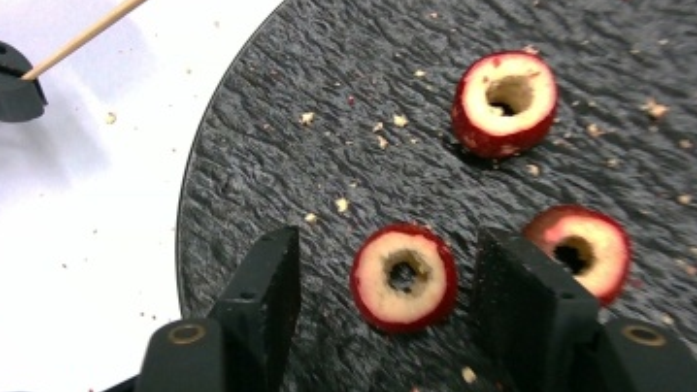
Estimate depth: the round black plate. Give it in centimeters.
Answer: 12.6
How much is the width of the fruit seen at (402, 270) (centimeters)?
Answer: 2.9
If I'm looking through this camera, how far away is the fruit seen at (402, 270) (centimeters)?
Answer: 12.2
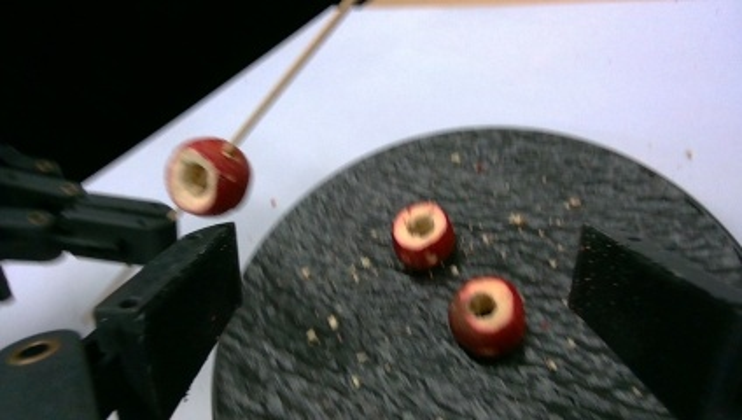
Estimate depth: the round black plate. Give it in centimeters.
Answer: 15.6
If I'm looking through this camera, how far away is the fruit seen at (207, 175) (centimeters)?
Answer: 14.4
